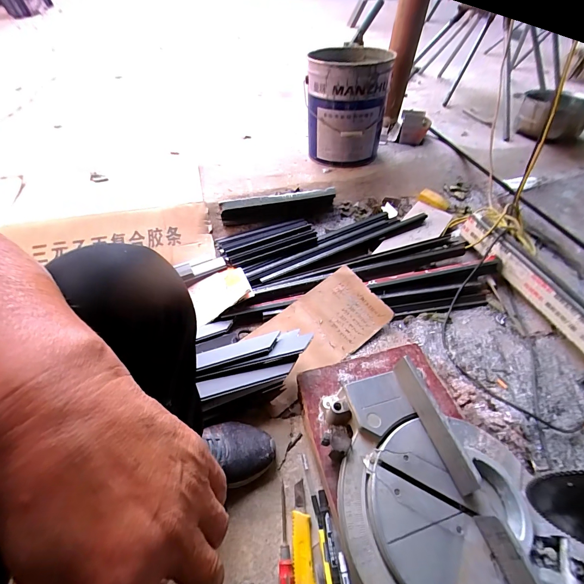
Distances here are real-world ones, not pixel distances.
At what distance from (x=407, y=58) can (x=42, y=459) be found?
154.9cm

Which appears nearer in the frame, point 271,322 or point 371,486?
point 371,486

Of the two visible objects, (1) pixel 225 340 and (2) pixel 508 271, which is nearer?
(1) pixel 225 340

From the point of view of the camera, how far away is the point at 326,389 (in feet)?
2.244

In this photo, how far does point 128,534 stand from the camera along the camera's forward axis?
147 millimetres

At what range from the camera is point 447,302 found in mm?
848

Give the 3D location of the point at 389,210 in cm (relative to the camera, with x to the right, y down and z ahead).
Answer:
(32.6, -27.5, 106.3)

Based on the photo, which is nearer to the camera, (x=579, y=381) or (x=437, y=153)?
(x=579, y=381)

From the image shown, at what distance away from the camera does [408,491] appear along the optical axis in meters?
0.505

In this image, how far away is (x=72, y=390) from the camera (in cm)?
16.0

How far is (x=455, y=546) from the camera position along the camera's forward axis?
46.2 centimetres

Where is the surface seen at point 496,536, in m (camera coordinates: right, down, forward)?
(0.286, 0.343, 0.443)

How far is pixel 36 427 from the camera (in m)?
0.147

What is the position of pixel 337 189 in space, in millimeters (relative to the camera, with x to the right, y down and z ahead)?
(152, -343, 1060)

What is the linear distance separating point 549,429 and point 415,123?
1.084 metres

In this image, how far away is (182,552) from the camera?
0.163 meters

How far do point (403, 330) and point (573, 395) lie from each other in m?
0.384

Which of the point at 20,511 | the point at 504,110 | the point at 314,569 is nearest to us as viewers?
the point at 20,511

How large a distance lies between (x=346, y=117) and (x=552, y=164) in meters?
1.002

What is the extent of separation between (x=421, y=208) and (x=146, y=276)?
38.72 inches

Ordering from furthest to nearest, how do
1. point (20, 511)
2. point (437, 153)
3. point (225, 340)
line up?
1. point (437, 153)
2. point (225, 340)
3. point (20, 511)

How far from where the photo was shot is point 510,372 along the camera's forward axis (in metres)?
0.744

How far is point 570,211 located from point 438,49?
1176mm
